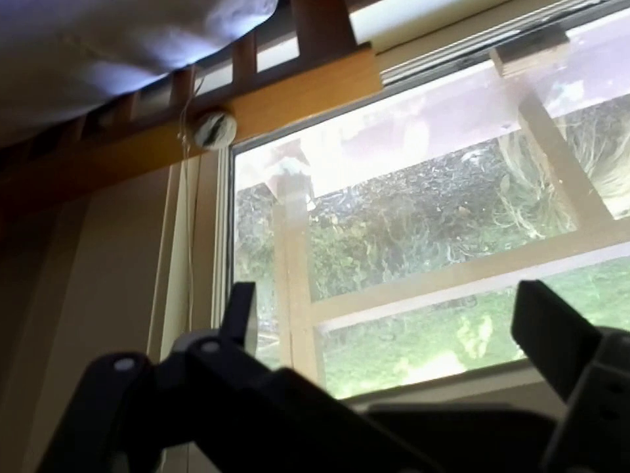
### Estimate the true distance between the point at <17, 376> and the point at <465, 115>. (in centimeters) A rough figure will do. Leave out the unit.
73

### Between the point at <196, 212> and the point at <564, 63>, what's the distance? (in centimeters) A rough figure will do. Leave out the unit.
60

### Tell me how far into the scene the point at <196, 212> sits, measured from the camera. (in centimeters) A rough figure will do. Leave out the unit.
72

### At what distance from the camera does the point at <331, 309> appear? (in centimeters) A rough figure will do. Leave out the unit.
60

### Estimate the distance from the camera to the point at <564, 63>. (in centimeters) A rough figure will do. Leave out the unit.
74

